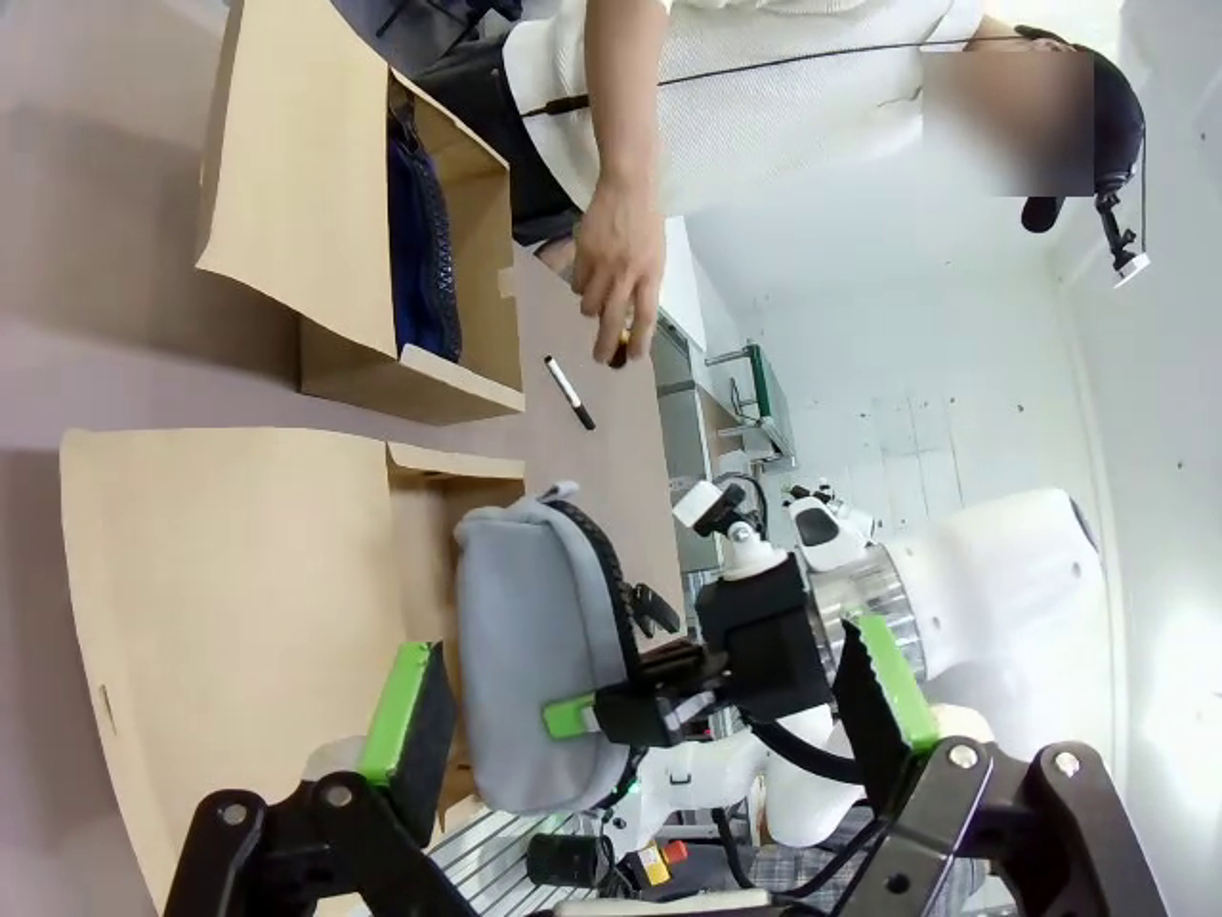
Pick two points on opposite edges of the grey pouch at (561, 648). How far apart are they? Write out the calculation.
Actual size ≈ 9.8 cm
Edges: (460, 653), (619, 646)
Size in the image = √((619 − 460)² + (653 − 646)²) = 159 px
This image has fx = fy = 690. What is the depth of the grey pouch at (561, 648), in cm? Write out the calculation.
Depth = focal length × actual size / size in the image = 690 × 9.8 / 159 = 42.5 cm
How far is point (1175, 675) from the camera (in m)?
2.438
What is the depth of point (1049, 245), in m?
3.064
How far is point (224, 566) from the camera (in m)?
0.283
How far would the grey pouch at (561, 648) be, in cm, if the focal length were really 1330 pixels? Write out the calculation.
Depth = focal length × actual size / size in the image = 1330 × 9.8 / 159 = 82.0 cm
